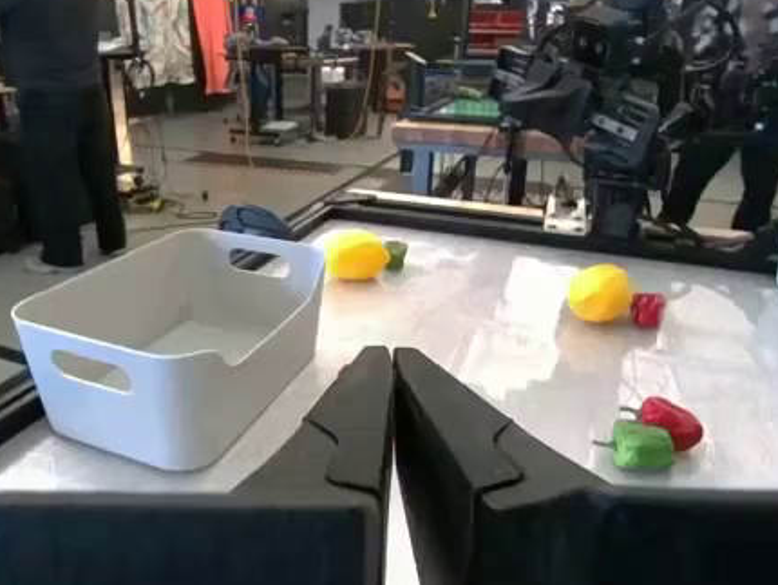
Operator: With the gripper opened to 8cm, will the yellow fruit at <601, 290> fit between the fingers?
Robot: yes
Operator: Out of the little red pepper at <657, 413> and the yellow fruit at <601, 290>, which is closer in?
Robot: The little red pepper is in front.
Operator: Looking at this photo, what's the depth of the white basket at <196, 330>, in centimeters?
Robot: I'd say 49.2cm.
